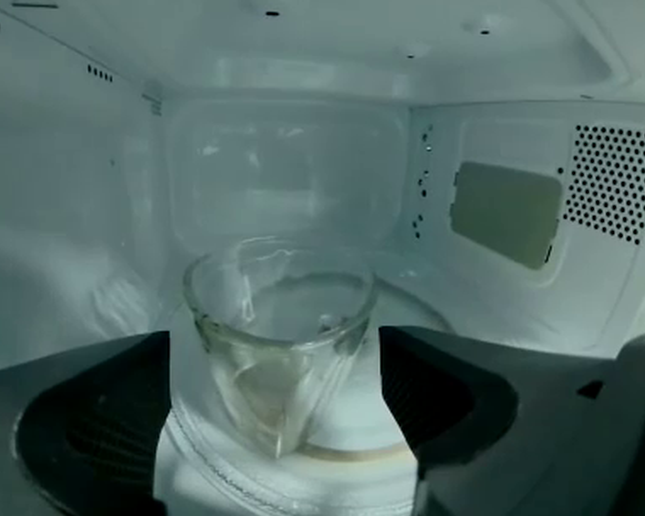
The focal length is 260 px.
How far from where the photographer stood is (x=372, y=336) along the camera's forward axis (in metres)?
0.187

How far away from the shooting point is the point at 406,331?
0.271 ft

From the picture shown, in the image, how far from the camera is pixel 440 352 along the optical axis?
6.6 cm

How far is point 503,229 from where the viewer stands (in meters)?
0.200

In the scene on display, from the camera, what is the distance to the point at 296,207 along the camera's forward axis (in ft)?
0.901

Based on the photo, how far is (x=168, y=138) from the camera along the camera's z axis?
19.1cm

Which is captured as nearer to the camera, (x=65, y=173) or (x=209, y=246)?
(x=65, y=173)

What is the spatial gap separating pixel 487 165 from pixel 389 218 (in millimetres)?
136

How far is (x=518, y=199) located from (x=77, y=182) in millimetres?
298

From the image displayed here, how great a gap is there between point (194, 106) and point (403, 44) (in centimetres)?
18.3

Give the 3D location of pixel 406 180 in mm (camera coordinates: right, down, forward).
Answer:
(105, -91, 301)

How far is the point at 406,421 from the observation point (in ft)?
0.259

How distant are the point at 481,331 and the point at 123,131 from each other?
30.9 centimetres

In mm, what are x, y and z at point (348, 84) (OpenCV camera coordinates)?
(28, -149, 191)

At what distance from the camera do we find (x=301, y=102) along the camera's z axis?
0.222 m

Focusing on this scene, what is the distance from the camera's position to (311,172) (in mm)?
262

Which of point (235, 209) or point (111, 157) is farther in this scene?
point (235, 209)

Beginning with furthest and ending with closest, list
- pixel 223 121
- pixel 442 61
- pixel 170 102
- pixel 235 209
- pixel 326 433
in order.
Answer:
pixel 235 209 → pixel 223 121 → pixel 170 102 → pixel 442 61 → pixel 326 433

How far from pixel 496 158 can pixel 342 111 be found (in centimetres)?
15.6

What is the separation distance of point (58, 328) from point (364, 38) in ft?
0.725

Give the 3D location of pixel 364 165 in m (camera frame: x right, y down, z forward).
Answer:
(0.049, -0.103, 0.278)

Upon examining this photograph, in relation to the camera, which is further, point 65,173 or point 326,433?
point 326,433

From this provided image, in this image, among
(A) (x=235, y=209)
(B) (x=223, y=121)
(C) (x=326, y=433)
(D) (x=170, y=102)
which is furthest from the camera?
(A) (x=235, y=209)
